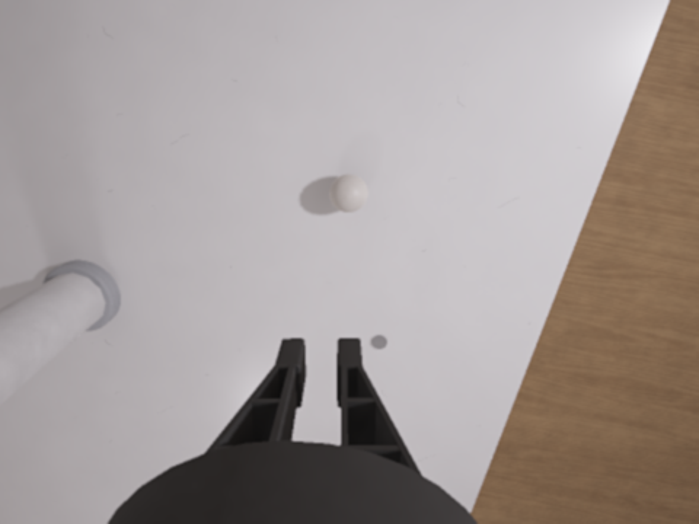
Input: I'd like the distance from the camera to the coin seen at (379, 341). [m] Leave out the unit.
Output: 0.556
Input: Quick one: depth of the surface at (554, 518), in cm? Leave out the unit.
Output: 163.3
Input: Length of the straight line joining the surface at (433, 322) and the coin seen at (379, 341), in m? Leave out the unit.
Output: 0.071
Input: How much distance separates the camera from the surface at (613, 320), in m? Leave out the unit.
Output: 1.354
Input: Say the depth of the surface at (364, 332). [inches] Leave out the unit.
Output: 21.8
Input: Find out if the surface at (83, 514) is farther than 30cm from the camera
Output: yes
